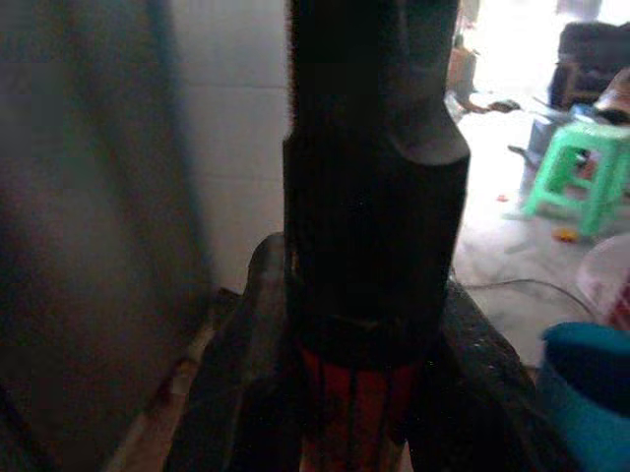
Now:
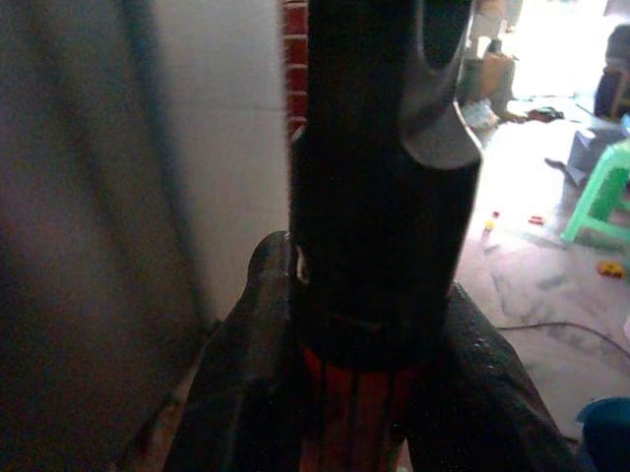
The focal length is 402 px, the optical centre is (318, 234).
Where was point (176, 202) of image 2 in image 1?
[188, 174]
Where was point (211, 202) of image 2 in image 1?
[219, 174]
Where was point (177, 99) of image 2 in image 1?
[190, 80]
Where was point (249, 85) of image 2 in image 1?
[258, 65]
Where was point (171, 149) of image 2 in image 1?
[183, 126]
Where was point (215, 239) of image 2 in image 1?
[222, 209]
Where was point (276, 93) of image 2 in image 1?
[283, 73]
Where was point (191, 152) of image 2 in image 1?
[202, 129]
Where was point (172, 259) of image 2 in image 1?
[186, 226]
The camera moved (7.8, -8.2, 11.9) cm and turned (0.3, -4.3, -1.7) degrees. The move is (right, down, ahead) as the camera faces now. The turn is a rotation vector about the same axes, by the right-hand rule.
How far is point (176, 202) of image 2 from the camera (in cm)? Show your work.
Same point in image 1: (188, 174)
Lens distortion: small
Without the rotation = (188, 174) rotated by (-0.3, 4.3, 1.7) degrees = (222, 174)
Disparity in x = 222 − 176 = 46 px
Pixels from centre = 222 − 318 = -96 px
Depth = (focal length × move right − pixels from centre × move ahead) ÷ disparity = (402 × 7.8 − (-96) × 11.9) ÷ 46 = (3135.6 − (-1142.4)) ÷ 46 = 4278 ÷ 46 = 93.0 cm
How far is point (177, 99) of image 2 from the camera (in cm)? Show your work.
Same point in image 1: (190, 80)
Lens distortion: small
Without the rotation = (190, 80) rotated by (-0.3, 4.3, 1.7) degrees = (227, 82)
Disparity in x = 227 − 177 = 50 px
Pixels from centre = 227 − 318 = -91 px
Depth = (focal length × move right − pixels from centre × move ahead) ÷ disparity = (402 × 7.8 − (-91) × 11.9) ÷ 50 = (3135.6 − (-1082.9)) ÷ 50 = 4218.5 ÷ 50 = 84.4 cm
